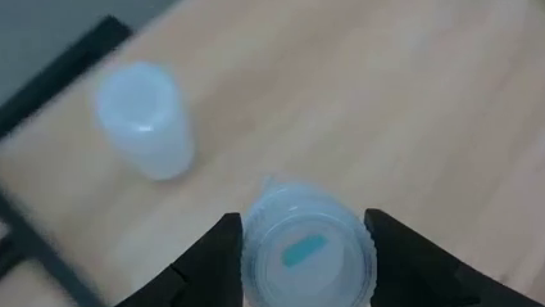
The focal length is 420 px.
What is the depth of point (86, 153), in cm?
20.2
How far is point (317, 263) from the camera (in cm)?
9.3
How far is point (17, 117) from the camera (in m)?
0.64
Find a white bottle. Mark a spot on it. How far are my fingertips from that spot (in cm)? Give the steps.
Where the fingertips would meet: pixel (299, 233), depth: about 11.0 cm
White bottle: pixel (141, 104), depth: about 14.8 cm
Ahead = object depth - fingertip depth = 14.8 - 11.0 = 3.8 cm
Right of the fingertips: about -5.3 cm
Down from the fingertips: about -3.9 cm
Distance = sqrt(ahead^2 + right^2 + down^2) = sqrt(3.8^2 + (-5.3)^2 + (-3.9)^2) = 7.6 cm
